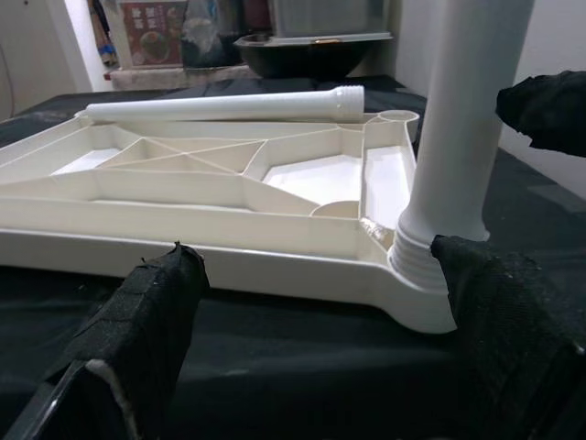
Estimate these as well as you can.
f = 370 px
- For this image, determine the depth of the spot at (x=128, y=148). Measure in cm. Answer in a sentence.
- The spot at (x=128, y=148) sits about 43.4 centimeters away.
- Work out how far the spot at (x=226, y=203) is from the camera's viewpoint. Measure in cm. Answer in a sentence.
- I'd estimate 35.2 centimeters.
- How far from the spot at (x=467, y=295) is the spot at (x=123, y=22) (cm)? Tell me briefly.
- About 132.1 centimeters, straight-line.
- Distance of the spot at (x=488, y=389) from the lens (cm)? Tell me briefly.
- Estimated at 7.6 centimeters.
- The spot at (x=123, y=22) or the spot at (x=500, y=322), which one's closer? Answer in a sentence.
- The nearer one is the spot at (x=500, y=322).
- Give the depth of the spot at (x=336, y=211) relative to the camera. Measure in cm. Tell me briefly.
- 28.5 centimeters, roughly.
